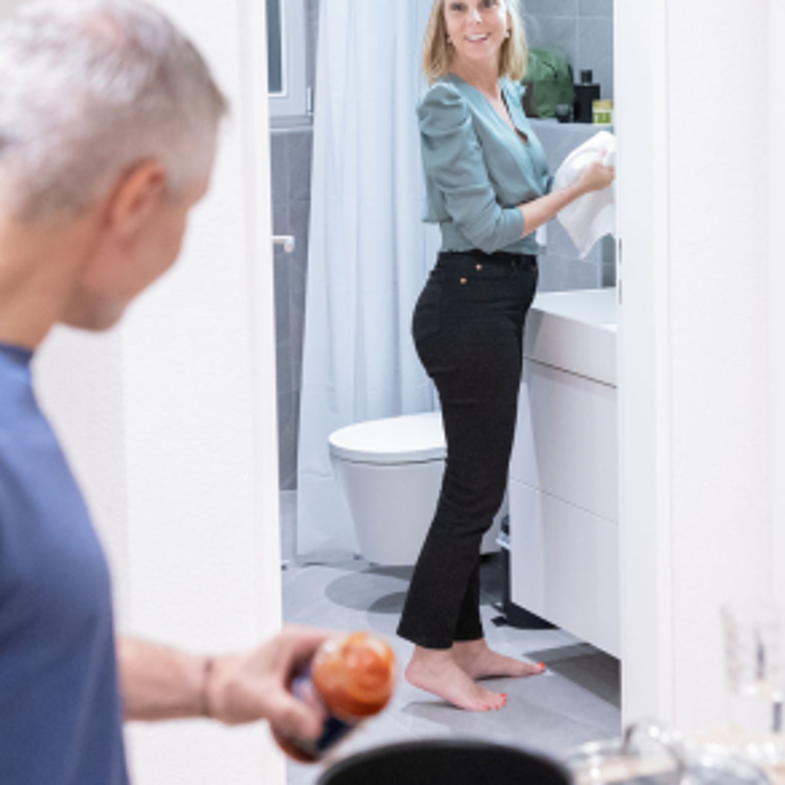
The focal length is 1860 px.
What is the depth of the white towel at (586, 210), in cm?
400.8
